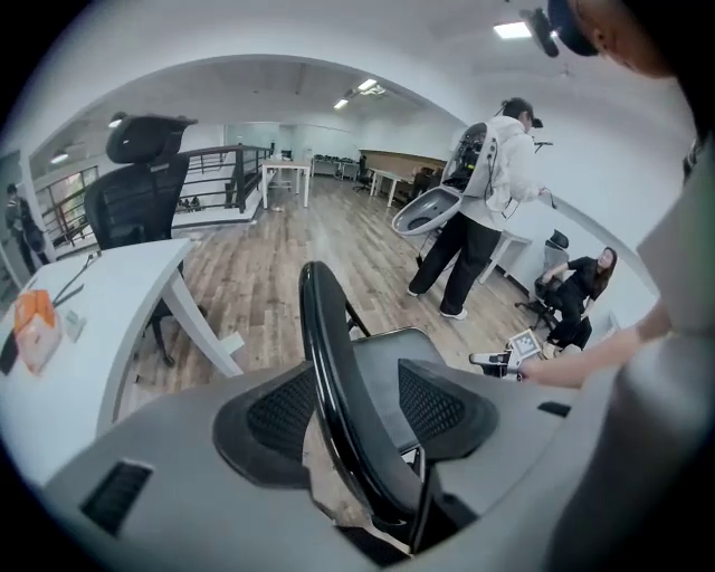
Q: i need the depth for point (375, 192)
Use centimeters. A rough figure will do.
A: approx. 506 centimeters
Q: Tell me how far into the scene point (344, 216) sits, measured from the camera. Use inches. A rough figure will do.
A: approx. 111 inches
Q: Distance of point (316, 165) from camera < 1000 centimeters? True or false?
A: true
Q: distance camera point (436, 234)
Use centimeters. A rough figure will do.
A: approx. 302 centimeters
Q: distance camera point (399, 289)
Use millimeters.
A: approx. 1516 millimeters
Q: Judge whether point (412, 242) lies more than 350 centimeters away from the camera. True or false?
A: false
